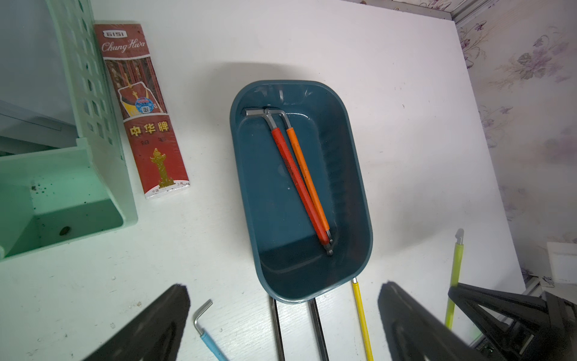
measured depth of the spot at pixel column 414, row 242 = 396 millimetres
the spot at pixel column 236, row 140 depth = 225 millimetres
the spot at pixel column 117, row 46 camera distance = 235 millimetres
